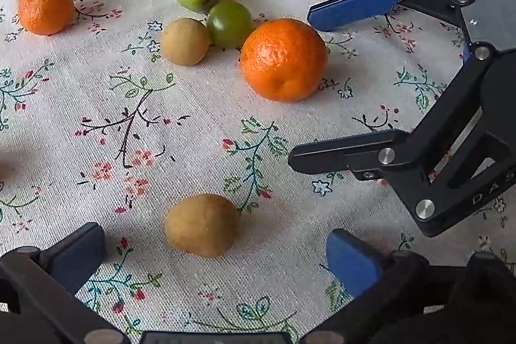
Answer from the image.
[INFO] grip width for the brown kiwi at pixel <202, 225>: 2.9 centimeters
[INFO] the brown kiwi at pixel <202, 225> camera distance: 13.2 centimeters
